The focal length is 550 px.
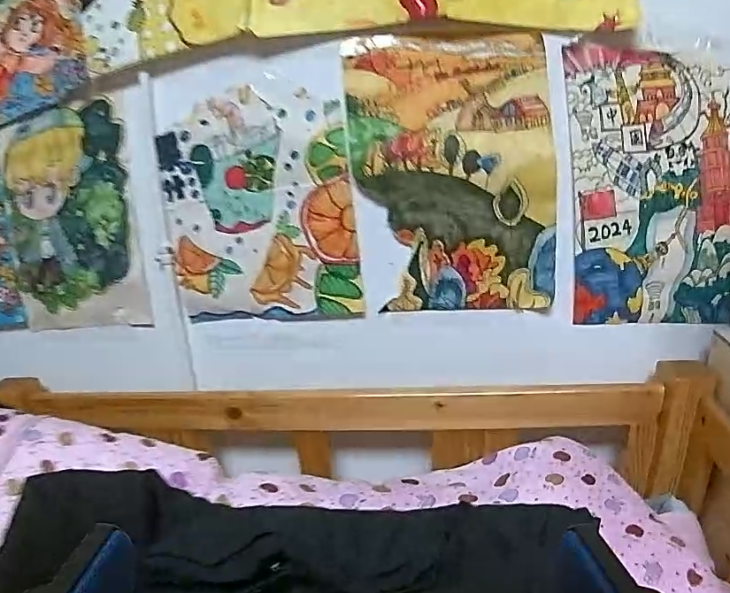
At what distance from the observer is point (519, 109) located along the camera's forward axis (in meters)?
0.64

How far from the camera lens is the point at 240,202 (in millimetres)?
721

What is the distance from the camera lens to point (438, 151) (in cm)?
67.0

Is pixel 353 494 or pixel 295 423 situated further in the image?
pixel 295 423

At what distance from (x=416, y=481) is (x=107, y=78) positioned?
0.68 metres

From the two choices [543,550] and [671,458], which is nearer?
[543,550]

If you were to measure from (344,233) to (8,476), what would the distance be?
19.51 inches

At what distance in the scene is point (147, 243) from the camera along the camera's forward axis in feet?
2.47

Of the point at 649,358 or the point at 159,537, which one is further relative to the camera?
the point at 649,358

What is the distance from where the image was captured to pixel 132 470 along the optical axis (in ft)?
1.57

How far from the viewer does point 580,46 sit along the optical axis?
610 mm

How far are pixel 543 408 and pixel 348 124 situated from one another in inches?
17.06

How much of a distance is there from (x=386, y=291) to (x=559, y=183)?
267 millimetres

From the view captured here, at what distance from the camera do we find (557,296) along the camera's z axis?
0.70 meters

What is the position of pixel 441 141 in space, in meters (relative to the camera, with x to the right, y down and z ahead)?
(0.096, -0.195, 0.666)

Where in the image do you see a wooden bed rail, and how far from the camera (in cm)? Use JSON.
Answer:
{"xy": [335, 405], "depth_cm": 70.6}

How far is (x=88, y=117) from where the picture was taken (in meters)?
0.71

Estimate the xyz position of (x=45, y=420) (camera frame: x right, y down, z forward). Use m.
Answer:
(-0.362, 0.130, 0.537)
